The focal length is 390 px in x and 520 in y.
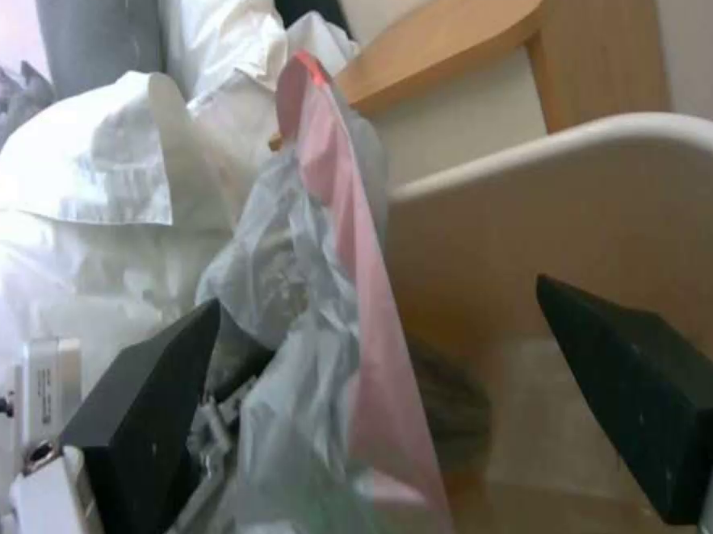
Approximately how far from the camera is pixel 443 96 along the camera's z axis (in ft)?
1.175

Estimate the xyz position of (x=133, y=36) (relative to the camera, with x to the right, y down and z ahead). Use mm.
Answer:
(-357, -278, 612)

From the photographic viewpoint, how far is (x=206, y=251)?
1.639ft

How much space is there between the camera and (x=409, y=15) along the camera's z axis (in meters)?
0.672

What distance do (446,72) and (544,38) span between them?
2.91 inches

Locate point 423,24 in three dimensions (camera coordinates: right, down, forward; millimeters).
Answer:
(88, -239, 511)

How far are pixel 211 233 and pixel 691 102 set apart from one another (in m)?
0.648

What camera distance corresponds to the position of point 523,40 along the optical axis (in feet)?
0.939

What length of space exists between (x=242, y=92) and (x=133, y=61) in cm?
17.6

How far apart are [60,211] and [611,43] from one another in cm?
57.5

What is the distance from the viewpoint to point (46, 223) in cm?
43.2

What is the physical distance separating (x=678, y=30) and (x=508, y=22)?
1.224 feet

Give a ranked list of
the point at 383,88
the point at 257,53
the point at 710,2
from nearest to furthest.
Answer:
the point at 383,88
the point at 710,2
the point at 257,53

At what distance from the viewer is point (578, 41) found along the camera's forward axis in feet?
1.080

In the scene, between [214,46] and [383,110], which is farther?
[214,46]

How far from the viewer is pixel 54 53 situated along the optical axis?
613mm

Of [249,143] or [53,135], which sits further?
[249,143]

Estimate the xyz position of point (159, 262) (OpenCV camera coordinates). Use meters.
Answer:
(-0.244, -0.004, 0.479)

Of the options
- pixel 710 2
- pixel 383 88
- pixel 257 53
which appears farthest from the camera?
pixel 257 53

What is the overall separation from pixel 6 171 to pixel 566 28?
60.2 cm

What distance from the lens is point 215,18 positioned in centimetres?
65.3

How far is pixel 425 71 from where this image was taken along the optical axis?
336mm

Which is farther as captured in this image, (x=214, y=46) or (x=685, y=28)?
(x=214, y=46)
